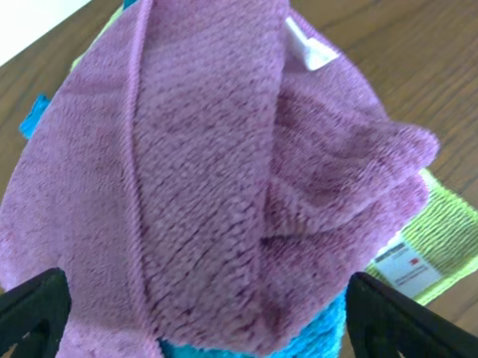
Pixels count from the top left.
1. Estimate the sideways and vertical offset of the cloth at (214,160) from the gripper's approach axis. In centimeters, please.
right: 0.4 centimetres, up: 2.8 centimetres
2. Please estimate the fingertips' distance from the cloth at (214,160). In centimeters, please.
4.7 centimetres
